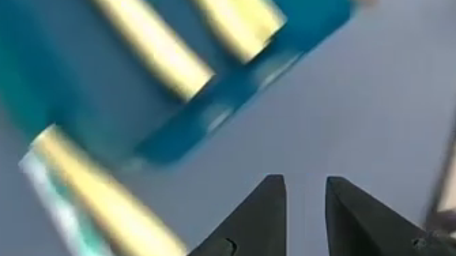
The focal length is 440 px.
1. From the wrist camera, does the cream-handled knife at (164, 52) show up left or right of the gripper?
Left
2. Depth reading at the cream-handled knife at (164, 52)? A rough figure will do. Don't use digits.
Twenty-four centimetres
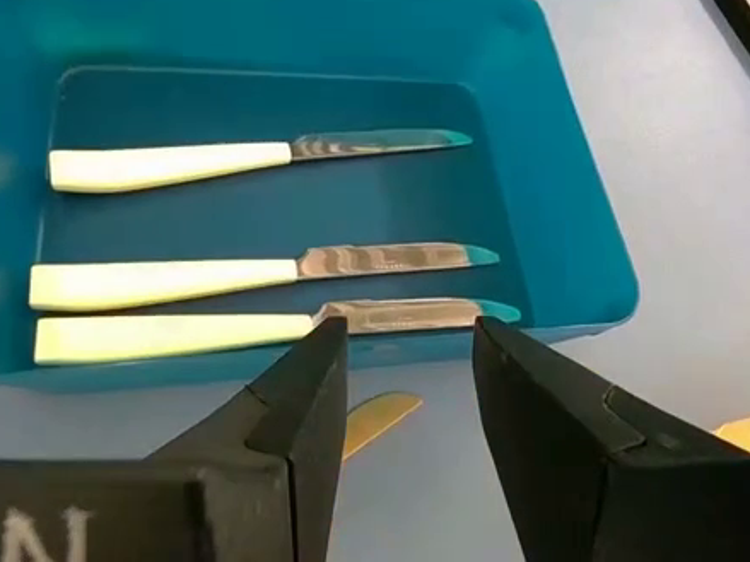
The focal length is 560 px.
3. From the wrist camera, does the blue tray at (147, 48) show up left or right of the gripper?
Left
4. Depth reading at the blue tray? A rough figure will do. Don't use digits.
Twenty-nine centimetres
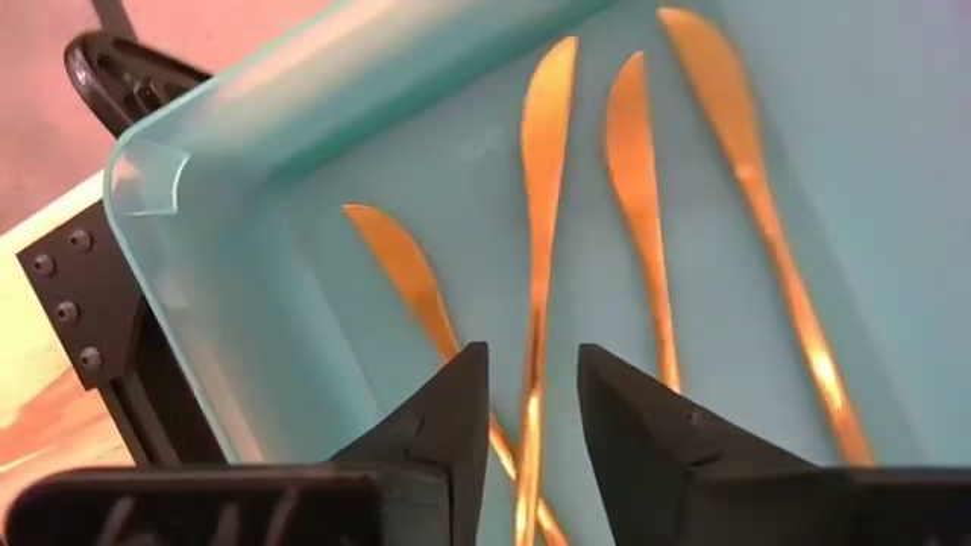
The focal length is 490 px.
5. From the wrist camera, does the gold utensil at (706, 55) show up left or right of the gripper?
Right
6. Depth reading at the gold-tan utensil at (628, 141)? A rough figure will do. Don't use digits.
Sixteen centimetres
